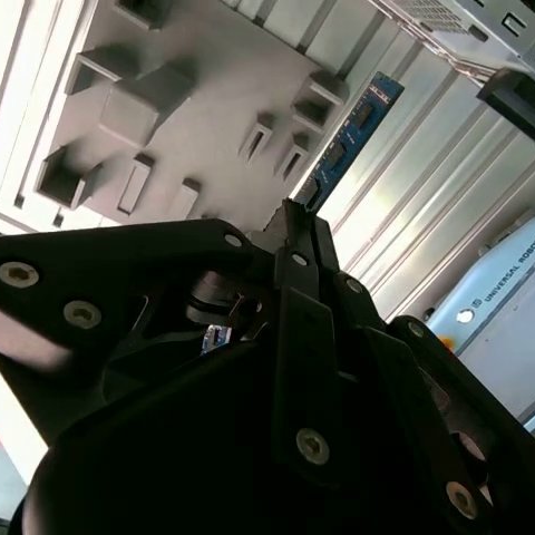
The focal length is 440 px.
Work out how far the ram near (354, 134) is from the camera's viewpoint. It's about 163 millimeters away.
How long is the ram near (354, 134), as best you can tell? 54 millimeters, roughly.
